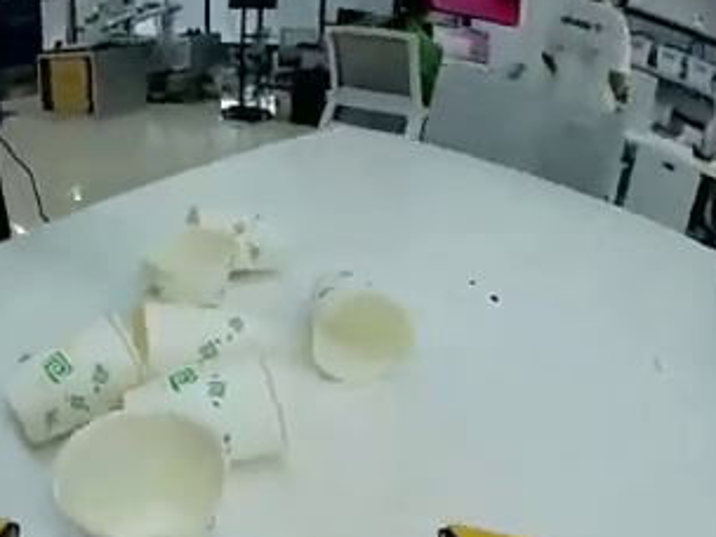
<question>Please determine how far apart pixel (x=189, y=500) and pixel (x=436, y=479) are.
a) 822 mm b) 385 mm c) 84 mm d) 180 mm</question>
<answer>d)</answer>
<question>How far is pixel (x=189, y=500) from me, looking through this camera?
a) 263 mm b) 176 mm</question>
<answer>b)</answer>
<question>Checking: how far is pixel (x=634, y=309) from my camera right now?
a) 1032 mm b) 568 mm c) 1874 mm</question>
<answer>b)</answer>
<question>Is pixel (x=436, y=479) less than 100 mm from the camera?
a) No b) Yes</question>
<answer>a)</answer>
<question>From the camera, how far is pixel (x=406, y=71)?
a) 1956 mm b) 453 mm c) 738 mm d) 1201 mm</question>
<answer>a)</answer>
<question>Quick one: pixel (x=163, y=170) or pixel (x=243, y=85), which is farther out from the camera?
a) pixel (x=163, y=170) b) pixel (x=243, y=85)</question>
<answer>b)</answer>
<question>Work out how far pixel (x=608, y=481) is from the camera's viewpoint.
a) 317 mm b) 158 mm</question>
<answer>a)</answer>
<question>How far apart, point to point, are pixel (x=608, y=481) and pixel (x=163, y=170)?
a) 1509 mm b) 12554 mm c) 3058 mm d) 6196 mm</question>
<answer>c)</answer>
